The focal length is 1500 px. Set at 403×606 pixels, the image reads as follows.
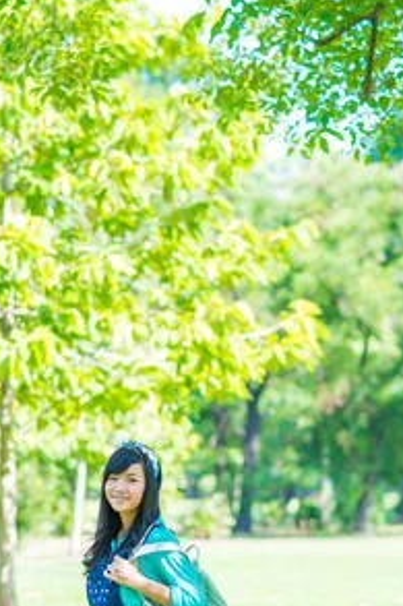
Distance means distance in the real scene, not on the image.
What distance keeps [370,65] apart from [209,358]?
801 cm

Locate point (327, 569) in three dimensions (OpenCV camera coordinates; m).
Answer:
(2.46, 5.20, 29.18)

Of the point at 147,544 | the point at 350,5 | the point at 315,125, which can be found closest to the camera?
the point at 147,544

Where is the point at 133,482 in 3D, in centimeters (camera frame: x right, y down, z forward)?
(-24, 64, 531)

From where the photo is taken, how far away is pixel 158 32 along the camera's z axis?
16817 millimetres

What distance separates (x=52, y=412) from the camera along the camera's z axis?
18.3 m

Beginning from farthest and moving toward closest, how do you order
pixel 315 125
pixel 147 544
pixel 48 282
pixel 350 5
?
pixel 48 282, pixel 315 125, pixel 350 5, pixel 147 544

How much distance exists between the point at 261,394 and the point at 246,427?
6.43ft

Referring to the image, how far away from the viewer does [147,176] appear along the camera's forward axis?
1686 centimetres

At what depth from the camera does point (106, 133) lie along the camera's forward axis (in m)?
16.7

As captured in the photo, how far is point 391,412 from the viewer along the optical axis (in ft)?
148

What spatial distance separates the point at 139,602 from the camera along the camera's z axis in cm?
520

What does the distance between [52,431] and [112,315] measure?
7328mm

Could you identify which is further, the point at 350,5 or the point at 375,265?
the point at 375,265

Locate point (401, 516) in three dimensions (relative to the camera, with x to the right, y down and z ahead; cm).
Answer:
(819, 870, 6133)

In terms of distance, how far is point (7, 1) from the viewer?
8.75 metres

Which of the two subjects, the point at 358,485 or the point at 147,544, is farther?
the point at 358,485

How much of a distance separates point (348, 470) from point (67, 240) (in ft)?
105

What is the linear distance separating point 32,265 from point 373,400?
30.9 m

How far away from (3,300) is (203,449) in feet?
113

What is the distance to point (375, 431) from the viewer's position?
1801 inches

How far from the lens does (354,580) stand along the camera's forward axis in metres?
26.4

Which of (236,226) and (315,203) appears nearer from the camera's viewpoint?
(236,226)
